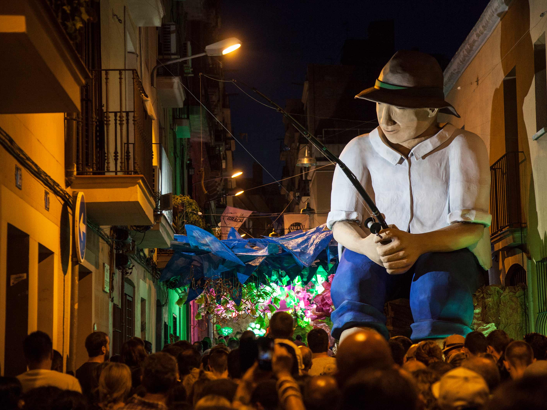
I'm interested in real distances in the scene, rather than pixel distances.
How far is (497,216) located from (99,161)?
19.0 ft

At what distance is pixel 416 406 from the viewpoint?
215 cm

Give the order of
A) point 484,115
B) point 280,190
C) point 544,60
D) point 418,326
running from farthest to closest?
point 280,190 → point 484,115 → point 544,60 → point 418,326

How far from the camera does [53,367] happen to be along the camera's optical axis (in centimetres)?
623

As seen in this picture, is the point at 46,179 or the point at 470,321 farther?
the point at 46,179

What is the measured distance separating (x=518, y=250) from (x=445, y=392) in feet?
29.3

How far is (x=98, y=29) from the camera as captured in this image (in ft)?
34.4

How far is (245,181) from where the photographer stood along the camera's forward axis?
61295 mm

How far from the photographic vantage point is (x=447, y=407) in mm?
2670

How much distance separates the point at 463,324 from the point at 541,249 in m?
4.83

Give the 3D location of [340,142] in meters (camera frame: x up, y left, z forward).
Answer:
(2.46, -2.61, 30.79)

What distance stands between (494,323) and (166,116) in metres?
12.3

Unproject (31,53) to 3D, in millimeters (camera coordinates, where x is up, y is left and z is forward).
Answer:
(975, 1558, 5085)

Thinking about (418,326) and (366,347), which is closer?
(366,347)

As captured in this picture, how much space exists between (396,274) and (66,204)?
431cm

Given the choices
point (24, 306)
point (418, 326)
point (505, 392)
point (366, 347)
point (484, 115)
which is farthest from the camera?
point (484, 115)

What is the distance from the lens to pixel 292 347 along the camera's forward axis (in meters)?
3.86

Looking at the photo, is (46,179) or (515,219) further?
(515,219)

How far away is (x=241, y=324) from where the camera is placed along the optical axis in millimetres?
19797

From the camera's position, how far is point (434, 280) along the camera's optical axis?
5.65m

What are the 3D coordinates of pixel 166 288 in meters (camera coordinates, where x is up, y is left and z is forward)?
(-2.36, 3.02, 22.21)

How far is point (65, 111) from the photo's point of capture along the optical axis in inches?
247

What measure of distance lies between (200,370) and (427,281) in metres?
1.77
